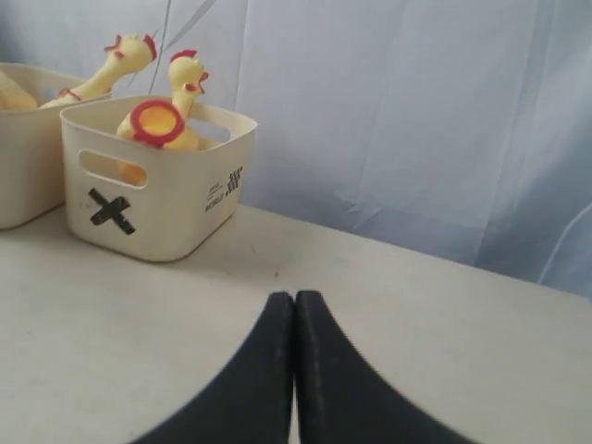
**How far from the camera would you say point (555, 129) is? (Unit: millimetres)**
703 millimetres.

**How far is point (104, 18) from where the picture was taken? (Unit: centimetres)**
79.8 centimetres.

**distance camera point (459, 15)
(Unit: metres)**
0.677 metres.

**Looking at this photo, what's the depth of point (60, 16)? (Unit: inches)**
32.3 inches.

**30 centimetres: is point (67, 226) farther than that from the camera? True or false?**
True.

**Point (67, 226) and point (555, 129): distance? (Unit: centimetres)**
70.3 centimetres.

